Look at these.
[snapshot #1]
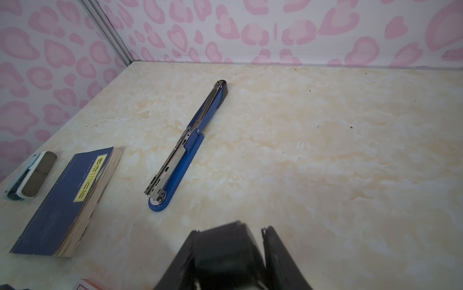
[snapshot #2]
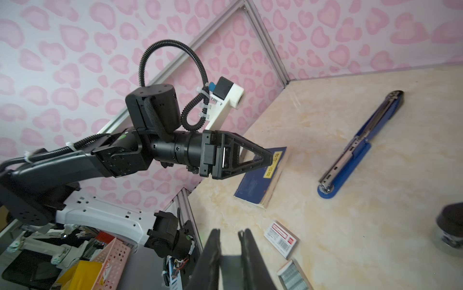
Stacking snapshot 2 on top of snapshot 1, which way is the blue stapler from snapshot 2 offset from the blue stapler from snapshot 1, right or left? Right
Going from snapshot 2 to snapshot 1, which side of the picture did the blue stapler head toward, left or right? Left
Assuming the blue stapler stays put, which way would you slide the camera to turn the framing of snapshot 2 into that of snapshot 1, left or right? Right
